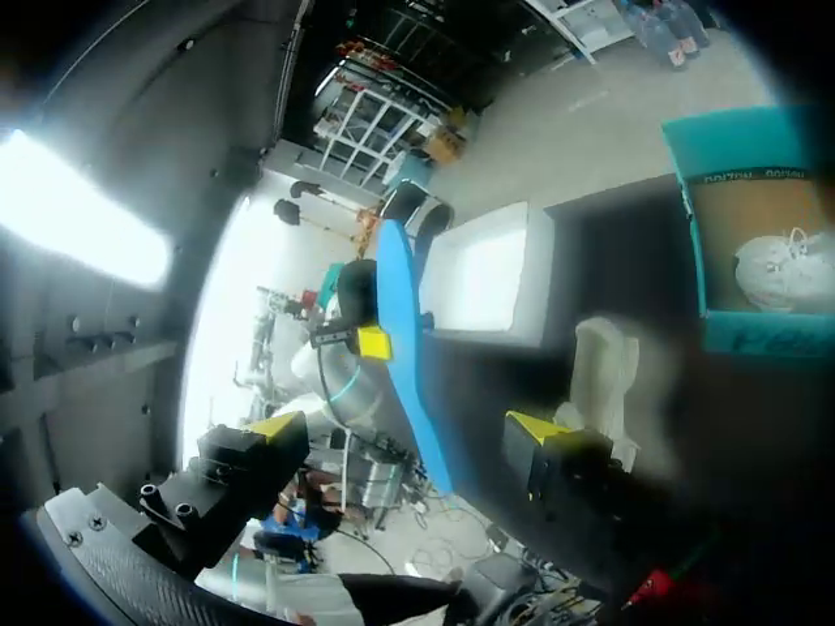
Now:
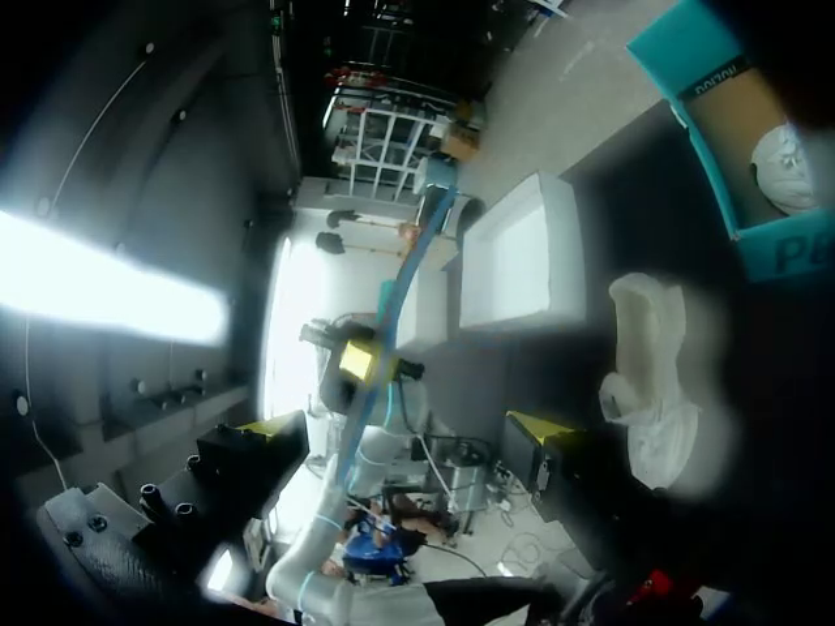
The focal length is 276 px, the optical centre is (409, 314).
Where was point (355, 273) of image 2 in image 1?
[304, 248]
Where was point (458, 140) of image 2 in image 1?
[442, 143]
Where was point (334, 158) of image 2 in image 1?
[316, 128]
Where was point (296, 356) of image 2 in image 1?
[230, 319]
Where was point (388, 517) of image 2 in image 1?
[302, 500]
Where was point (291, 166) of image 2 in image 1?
[272, 125]
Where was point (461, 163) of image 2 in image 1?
[437, 166]
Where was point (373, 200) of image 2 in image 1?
[341, 179]
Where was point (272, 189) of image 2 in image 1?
[246, 144]
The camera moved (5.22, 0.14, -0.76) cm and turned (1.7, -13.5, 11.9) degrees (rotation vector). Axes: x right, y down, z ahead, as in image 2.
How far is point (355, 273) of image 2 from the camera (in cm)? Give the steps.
In image 1: (304, 248)
Lens distortion: small
Without the rotation = (304, 248) rotated by (-1.7, 13.5, -11.9) degrees = (364, 275)
Shift in x = 364 − 355 = 9 px, too small to triangulate
Depth by eye ≈ 471.4 cm
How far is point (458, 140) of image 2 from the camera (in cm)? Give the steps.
In image 1: (442, 143)
Lens distortion: too large to triangulate
Depth by eye ≈ 268.6 cm
